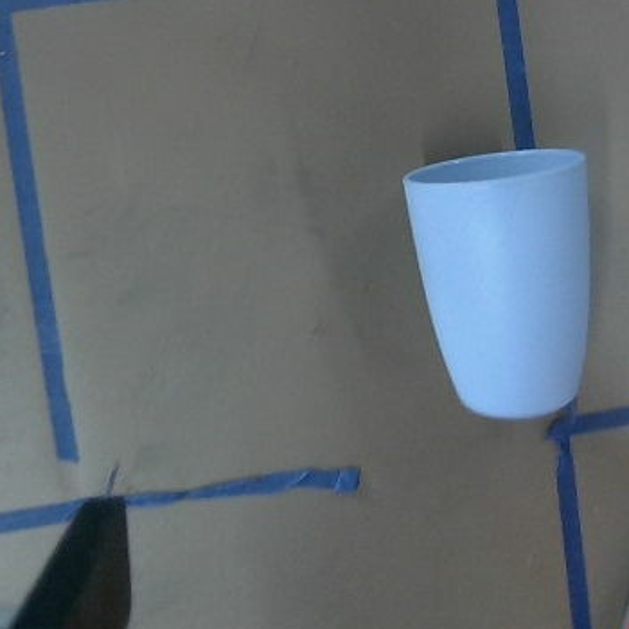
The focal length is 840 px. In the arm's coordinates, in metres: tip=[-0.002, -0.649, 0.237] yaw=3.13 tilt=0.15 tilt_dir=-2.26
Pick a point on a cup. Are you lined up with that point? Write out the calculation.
Cup: pixel (500, 221)
Spot straight below the gripper: (301, 340)
Offset right in the image: about 0.074 m
Offset up in the image: about 0.054 m
Image right, in the arm's axes = (cos(yaw), sin(yaw)) = (cos(3.13), sin(3.13)) = (-1.000, 0.012)
Image up, in the arm's axes = (-sin(yaw), cos(yaw)) = (-0.012, -1.000)
Move = offset right * image right + offset up * image up = 0.074 * (-1.000, 0.012) + 0.054 * (-0.012, -1.000) = (-0.075, -0.053) m
Goal = tip + move = (-0.002, -0.649) + (-0.075, -0.053) = (-0.077, -0.702) m
Distance to move = sqrt((-0.075)^2 + (-0.053)^2) = 0.092 m
Lined up (within 0.02 m)? 0.092 >= 0.02, so no
